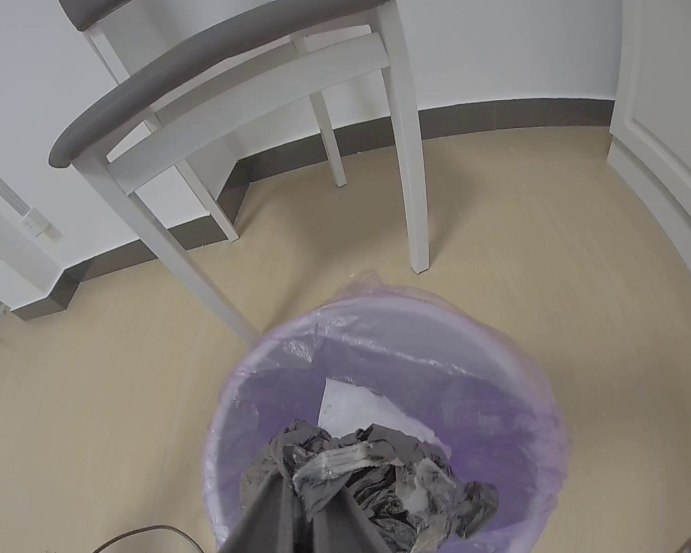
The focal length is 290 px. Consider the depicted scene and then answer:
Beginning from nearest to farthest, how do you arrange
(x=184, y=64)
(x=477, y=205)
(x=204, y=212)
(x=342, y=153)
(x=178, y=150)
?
(x=184, y=64) → (x=178, y=150) → (x=477, y=205) → (x=204, y=212) → (x=342, y=153)

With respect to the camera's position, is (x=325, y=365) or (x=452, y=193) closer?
(x=325, y=365)

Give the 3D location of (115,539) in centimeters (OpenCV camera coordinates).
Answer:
(-40.8, 47.5, 28.2)

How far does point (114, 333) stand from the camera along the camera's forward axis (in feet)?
2.103

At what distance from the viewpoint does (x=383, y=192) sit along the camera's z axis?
0.722m

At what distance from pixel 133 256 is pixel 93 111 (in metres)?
0.781

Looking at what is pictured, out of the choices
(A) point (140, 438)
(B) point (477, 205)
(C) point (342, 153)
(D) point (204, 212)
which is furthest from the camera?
(C) point (342, 153)

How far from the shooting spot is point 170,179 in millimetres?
611

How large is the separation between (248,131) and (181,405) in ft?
2.556

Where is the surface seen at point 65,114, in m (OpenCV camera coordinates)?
(-0.614, -0.409, 0.433)

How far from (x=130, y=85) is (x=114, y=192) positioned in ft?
0.370

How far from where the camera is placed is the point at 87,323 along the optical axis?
707 mm

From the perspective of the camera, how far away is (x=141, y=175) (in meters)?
0.245

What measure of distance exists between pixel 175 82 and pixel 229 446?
298 mm

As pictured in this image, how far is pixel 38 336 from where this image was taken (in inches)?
30.21

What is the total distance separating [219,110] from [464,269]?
0.457 meters

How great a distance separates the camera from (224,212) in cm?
70.0

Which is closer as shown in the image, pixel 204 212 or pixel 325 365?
pixel 325 365

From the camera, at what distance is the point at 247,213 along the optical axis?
821 mm

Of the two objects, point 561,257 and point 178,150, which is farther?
point 561,257

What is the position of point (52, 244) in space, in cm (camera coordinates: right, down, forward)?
(-105.8, -16.3, 73.3)

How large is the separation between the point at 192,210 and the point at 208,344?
363mm

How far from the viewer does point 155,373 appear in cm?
52.2
